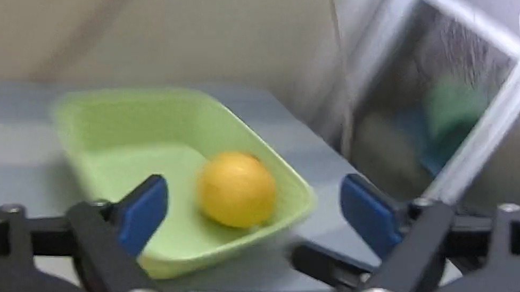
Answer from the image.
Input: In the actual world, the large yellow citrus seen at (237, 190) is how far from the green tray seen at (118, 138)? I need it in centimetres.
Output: 12.6 centimeters
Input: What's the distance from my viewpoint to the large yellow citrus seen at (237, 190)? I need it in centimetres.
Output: 29.1 centimeters
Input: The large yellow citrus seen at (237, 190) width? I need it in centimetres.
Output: 6.2 centimeters
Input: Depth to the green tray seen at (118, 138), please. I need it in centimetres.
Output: 34.2 centimeters
